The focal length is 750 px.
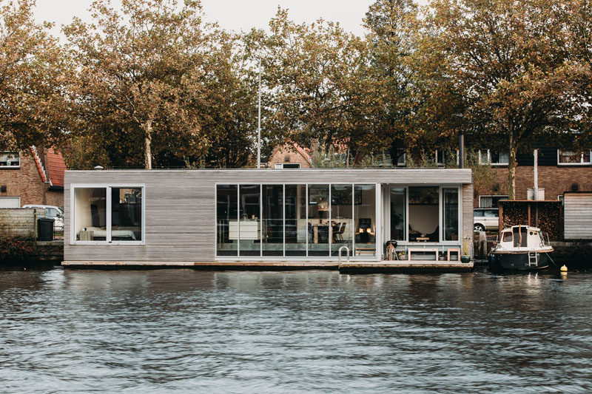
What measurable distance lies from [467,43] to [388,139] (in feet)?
30.9

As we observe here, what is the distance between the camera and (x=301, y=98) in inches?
1731

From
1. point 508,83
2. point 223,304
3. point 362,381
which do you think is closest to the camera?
point 362,381

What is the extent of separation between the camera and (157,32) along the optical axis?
43.3 meters

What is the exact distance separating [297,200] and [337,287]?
6653mm

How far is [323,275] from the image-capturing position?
2545cm

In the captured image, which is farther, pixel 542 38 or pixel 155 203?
pixel 542 38

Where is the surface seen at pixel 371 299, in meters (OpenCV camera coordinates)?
(1.93, 2.62, 19.23)

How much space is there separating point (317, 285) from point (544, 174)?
36.0 meters

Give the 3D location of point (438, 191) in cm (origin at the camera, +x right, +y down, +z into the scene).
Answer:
(541, -22, 2847)

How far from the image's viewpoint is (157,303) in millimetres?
18391

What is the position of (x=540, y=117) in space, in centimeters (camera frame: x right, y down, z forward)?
(1254, -410, 3844)

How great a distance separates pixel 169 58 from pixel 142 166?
10.2 m

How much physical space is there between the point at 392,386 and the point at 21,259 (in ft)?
86.2

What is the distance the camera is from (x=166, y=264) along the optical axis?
28.2m

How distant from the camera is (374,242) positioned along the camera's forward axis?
2764 centimetres

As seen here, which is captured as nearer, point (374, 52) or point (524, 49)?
point (524, 49)

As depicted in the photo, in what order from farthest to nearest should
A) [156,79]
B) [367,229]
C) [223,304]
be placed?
1. [156,79]
2. [367,229]
3. [223,304]

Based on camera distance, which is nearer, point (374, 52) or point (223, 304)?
point (223, 304)

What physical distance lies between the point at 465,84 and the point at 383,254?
13.8 meters

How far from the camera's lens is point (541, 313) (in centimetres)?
1686

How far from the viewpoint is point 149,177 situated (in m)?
28.5

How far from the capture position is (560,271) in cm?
2806
